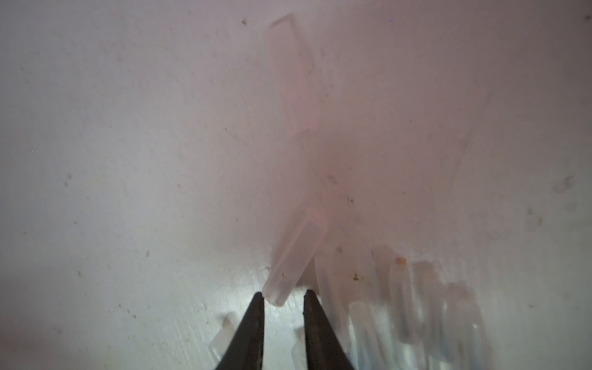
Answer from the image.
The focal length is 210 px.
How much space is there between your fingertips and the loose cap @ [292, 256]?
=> 0.019 m
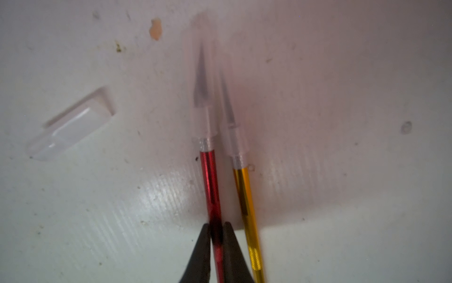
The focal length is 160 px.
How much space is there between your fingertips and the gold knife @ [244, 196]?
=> 0.029 m
